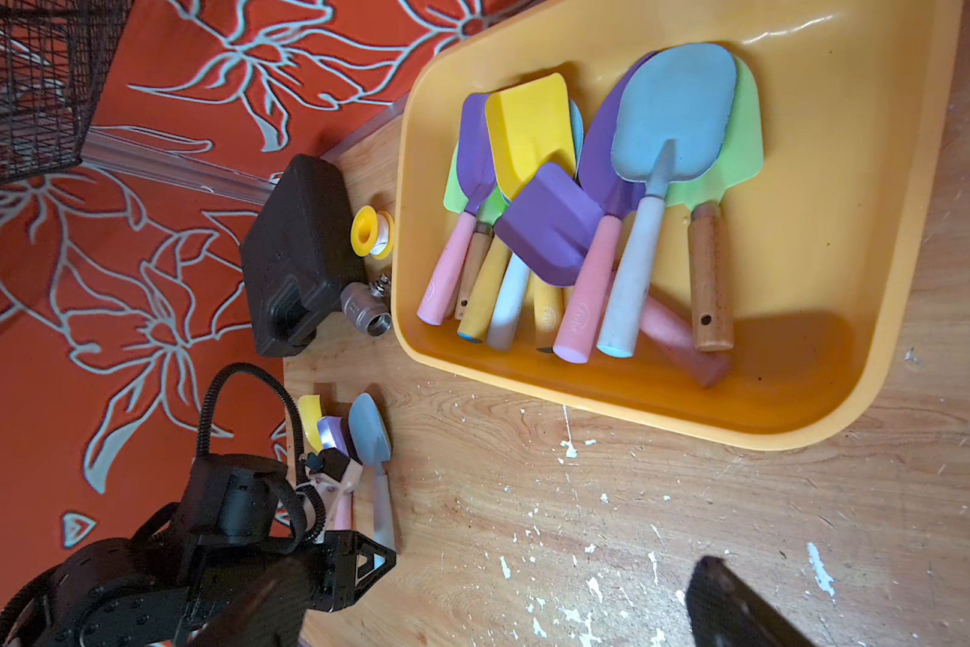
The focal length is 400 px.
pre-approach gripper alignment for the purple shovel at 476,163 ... left: 2.4 cm and up: 6.6 cm
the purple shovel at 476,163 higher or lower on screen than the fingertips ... higher
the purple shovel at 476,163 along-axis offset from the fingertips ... 34.9 cm
